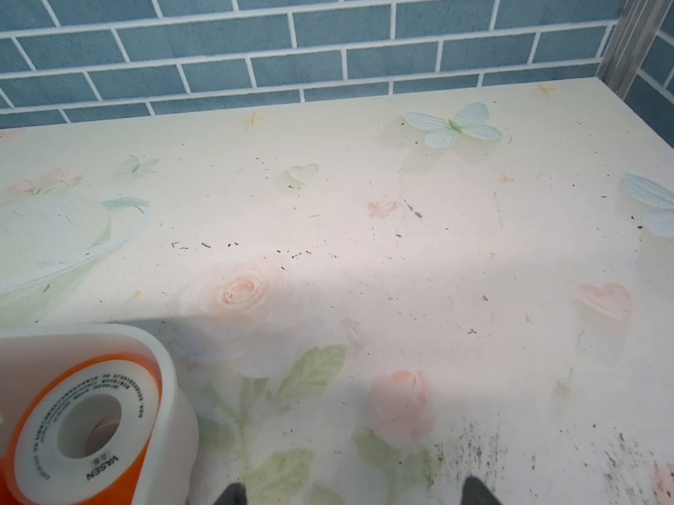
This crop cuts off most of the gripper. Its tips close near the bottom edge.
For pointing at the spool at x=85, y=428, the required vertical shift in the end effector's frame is down.
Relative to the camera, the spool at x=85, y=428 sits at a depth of 19 centimetres.
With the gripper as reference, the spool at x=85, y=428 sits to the left.
